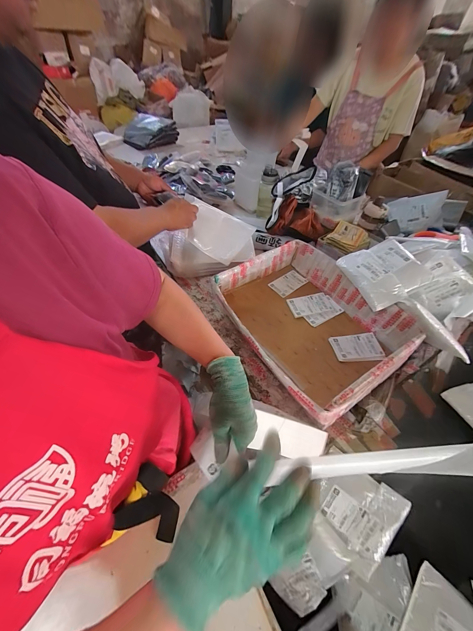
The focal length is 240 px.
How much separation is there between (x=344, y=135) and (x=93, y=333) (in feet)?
4.22

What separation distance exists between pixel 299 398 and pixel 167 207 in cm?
62.3

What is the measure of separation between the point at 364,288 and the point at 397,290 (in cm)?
7.6

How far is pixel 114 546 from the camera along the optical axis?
430mm

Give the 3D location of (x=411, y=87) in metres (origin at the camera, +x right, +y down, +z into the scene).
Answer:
(0.706, -0.916, 0.970)

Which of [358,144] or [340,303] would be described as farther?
[358,144]

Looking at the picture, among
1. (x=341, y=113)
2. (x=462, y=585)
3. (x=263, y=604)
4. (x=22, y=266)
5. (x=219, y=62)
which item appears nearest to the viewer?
(x=22, y=266)

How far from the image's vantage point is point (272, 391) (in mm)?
614

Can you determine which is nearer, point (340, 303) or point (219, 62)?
point (340, 303)

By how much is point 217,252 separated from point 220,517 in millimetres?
688

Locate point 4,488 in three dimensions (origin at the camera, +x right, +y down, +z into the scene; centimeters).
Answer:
(-16.4, 12.2, 17.0)

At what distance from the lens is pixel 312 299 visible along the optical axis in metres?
0.77

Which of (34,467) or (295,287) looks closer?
(34,467)

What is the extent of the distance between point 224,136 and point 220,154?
0.11 m

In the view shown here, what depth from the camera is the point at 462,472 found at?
0.41 meters

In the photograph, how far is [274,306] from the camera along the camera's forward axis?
761 mm

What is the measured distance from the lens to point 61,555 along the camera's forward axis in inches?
8.30

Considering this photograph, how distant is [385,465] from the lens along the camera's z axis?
1.241 feet

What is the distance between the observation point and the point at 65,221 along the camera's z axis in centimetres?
20.5

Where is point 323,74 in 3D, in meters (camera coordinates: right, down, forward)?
(0.352, -0.977, 0.979)

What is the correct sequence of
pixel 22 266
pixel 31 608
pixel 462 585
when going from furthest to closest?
pixel 462 585
pixel 31 608
pixel 22 266

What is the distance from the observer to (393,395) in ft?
2.05

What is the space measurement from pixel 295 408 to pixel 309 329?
240 millimetres
